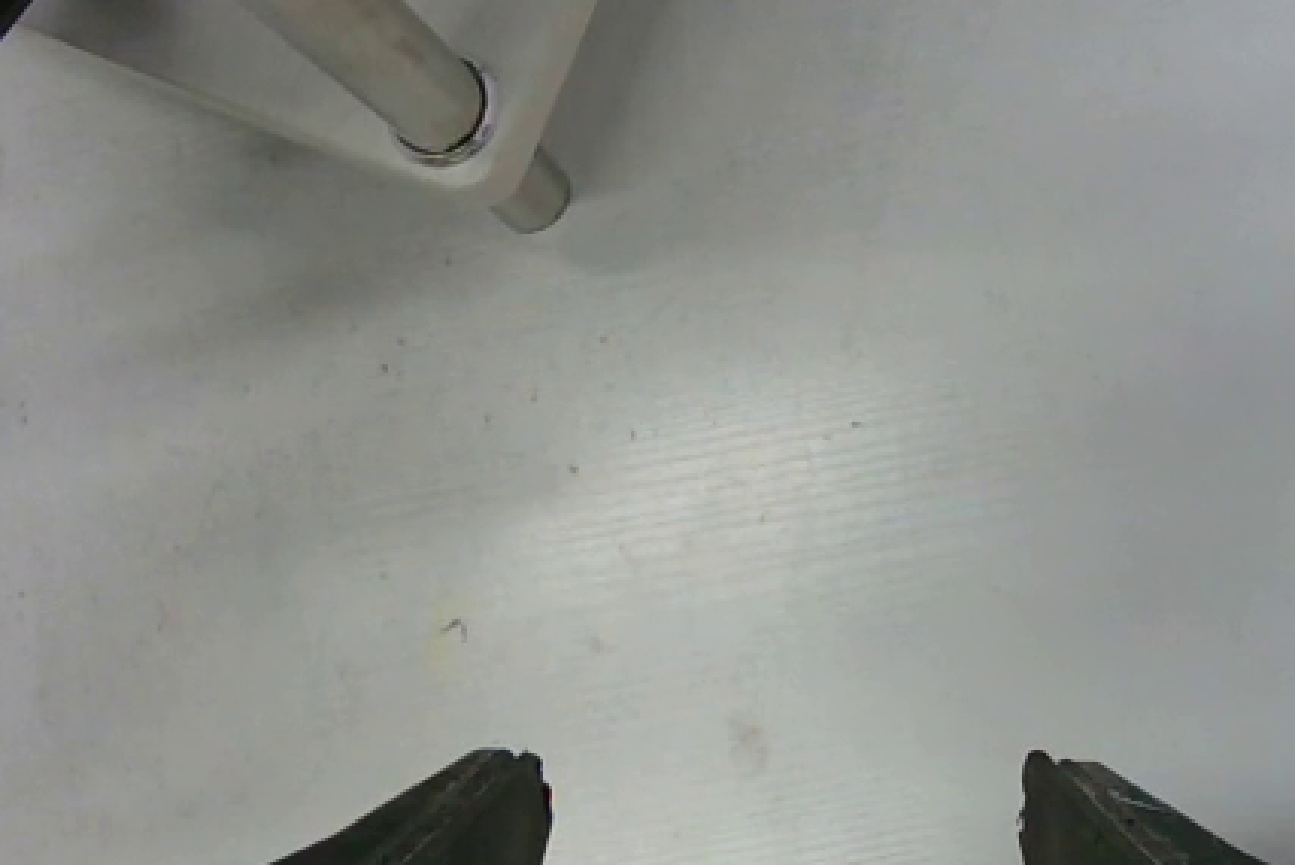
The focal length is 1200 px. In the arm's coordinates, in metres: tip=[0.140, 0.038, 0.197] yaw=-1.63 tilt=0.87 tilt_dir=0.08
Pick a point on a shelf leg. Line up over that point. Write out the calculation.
Shelf leg: pixel (316, 10)
Going straight down, the gripper lands at: (875, 625)
Error right in the picture ≈ -0.104 m
Error up in the picture ≈ 0.128 m
Picture right, in the arm's axes = (cos(yaw), sin(yaw)) = (cos(-1.63), sin(-1.63)) = (-0.059, -0.998)
Picture up, in the arm's axes = (-sin(yaw), cos(yaw)) = (0.998, -0.059)
Move = error right * picture right + error up * picture up = -0.104 * (-0.059, -0.998) + 0.128 * (0.998, -0.059) = (0.134, 0.096) m
Goal = tip + move = (0.140, 0.038) + (0.134, 0.096) = (0.274, 0.134) m
Length of the move = sqrt(0.134^2 + 0.096^2) = 0.165 m
Lined up already (within 0.02 m)? 0.165 >= 0.02, so no
